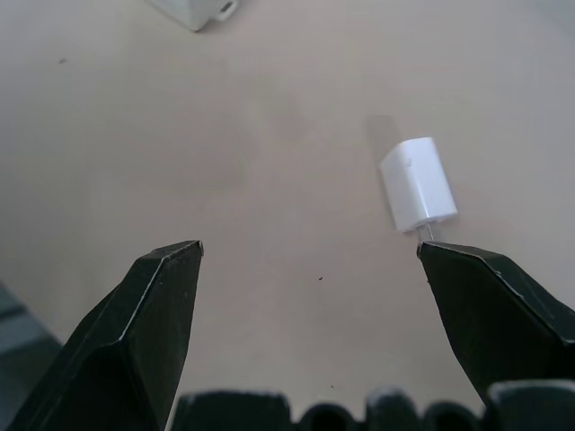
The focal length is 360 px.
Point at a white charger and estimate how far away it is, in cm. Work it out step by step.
Location: (420, 197)
Endpoints: (389, 199), (447, 182)
Span in the image = √((447 − 389)² + (199 − 182)²) = 60 px
True span ≈ 3.1 cm
Distance from the camera = focal length × true span ÷ span in the image = 360 × 3.1 ÷ 60 = 18.6 cm
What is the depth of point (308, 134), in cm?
21.6
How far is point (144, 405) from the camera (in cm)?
6.3
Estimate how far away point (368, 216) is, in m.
0.203
